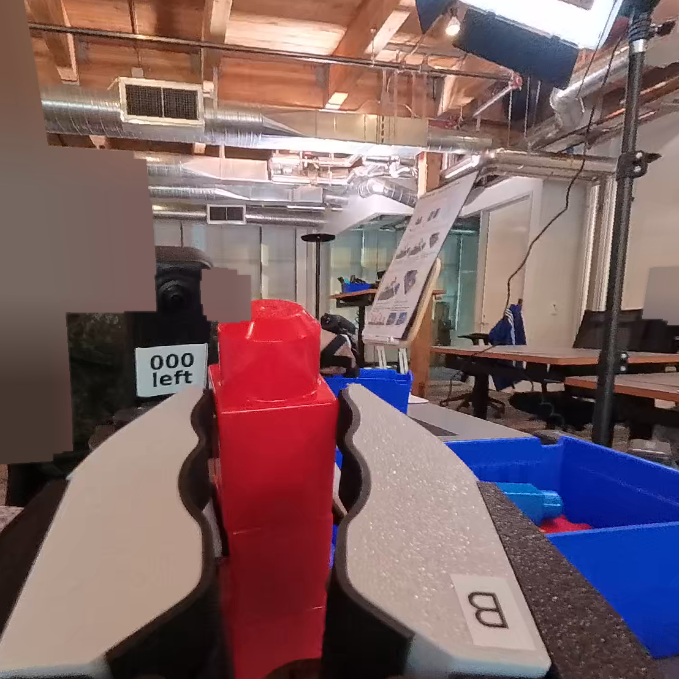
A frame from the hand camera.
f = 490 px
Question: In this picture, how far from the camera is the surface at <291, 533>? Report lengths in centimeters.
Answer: roughly 13.3 cm

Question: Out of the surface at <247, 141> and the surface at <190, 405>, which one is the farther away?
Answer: the surface at <247, 141>

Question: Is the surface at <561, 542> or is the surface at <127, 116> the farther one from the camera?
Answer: the surface at <127, 116>

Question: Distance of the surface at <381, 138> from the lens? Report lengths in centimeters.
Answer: roughly 526.1 cm

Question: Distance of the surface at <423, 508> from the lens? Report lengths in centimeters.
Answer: roughly 8.6 cm

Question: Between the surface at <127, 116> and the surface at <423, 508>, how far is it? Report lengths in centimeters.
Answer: roughly 497.4 cm

